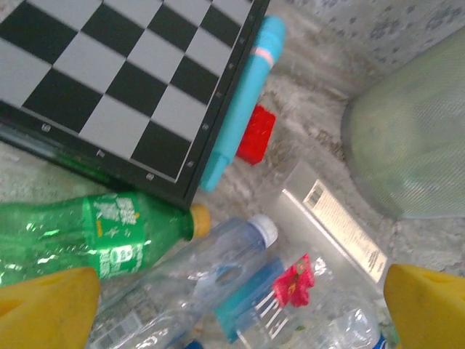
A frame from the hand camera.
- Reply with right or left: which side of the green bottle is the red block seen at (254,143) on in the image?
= right
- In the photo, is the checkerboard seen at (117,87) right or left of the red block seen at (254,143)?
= left
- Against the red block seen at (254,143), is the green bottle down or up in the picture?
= down
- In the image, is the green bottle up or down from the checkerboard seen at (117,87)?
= down
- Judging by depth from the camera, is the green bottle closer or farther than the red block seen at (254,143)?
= closer
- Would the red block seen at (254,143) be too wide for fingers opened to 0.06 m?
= No.
